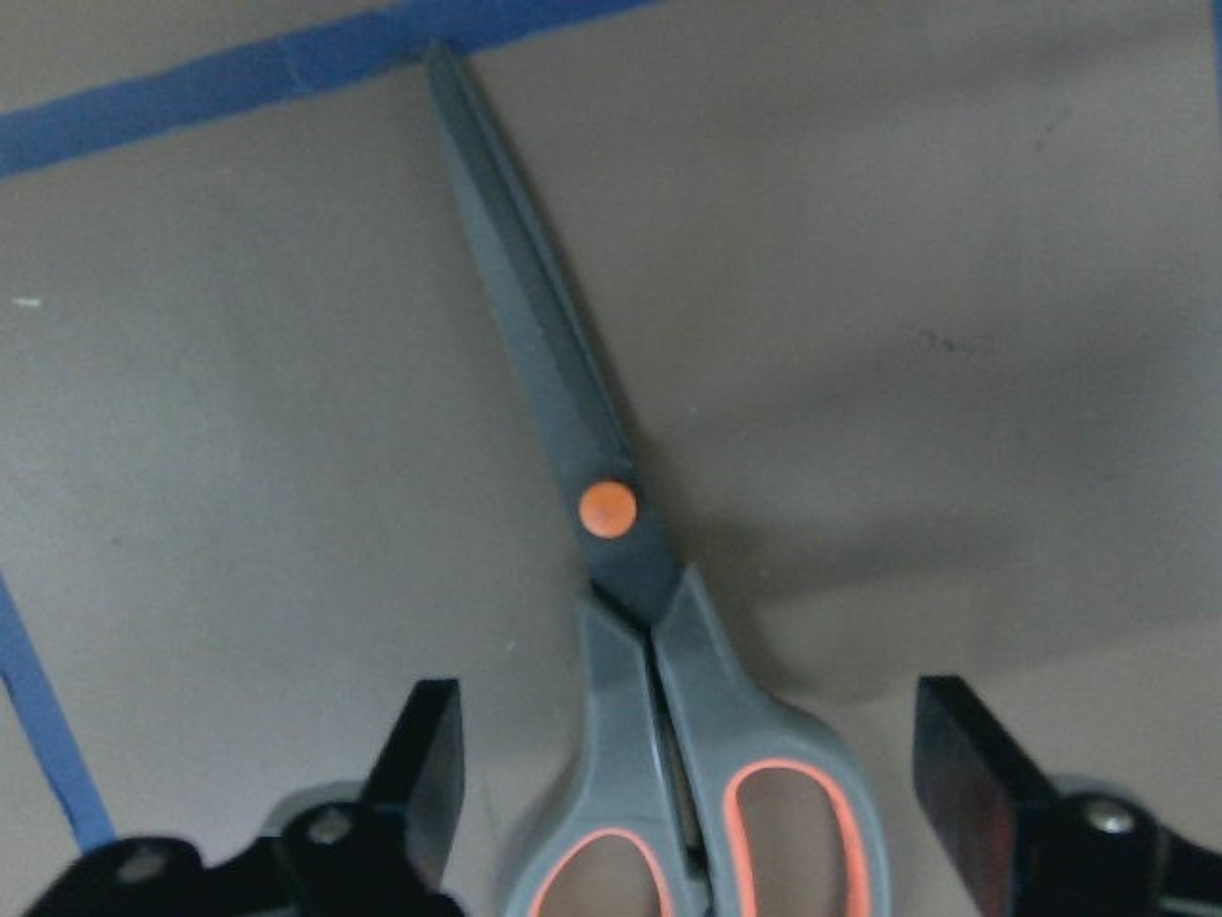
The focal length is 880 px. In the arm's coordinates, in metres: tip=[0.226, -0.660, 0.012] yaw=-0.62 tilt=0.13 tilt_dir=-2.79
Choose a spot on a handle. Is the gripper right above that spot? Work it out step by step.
Handle: pixel (736, 734)
Spot straight below the gripper: (684, 758)
Offset right in the image ≈ 0.009 m
Offset up in the image ≈ 0.004 m
Image right, in the arm's axes = (cos(yaw), sin(yaw)) = (cos(-0.62), sin(-0.62)) = (0.814, -0.581)
Image up, in the arm's axes = (-sin(yaw), cos(yaw)) = (0.581, 0.814)
Move = offset right × image right + offset up × image up = 0.009 × (0.814, -0.581) + 0.004 × (0.581, 0.814) = (0.010, -0.002) m
Goal = tip + move = (0.226, -0.660) + (0.010, -0.002) = (0.236, -0.662) m
Distance to move = √(0.010² + (-0.002)²) = 0.010 m
Lined up (within 0.02 m)? 0.010 < 0.02, so yes
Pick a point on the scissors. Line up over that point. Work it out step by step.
Scissors: pixel (663, 673)
Spot straight below the gripper: (684, 758)
Offset right in the image ≈ -0.005 m
Offset up in the image ≈ 0.015 m
Image right, in the arm's axes = (cos(yaw), sin(yaw)) = (cos(-0.62), sin(-0.62)) = (0.814, -0.581)
Image up, in the arm's axes = (-sin(yaw), cos(yaw)) = (0.581, 0.814)
Move = offset right × image right + offset up × image up = -0.005 × (0.814, -0.581) + 0.015 × (0.581, 0.814) = (0.005, 0.015) m
Goal = tip + move = (0.226, -0.660) + (0.005, 0.015) = (0.231, -0.645) m
Distance to move = √(0.005² + 0.015²) = 0.016 m
Lined up before the move (within 0.02 m)? 0.016 < 0.02, so yes
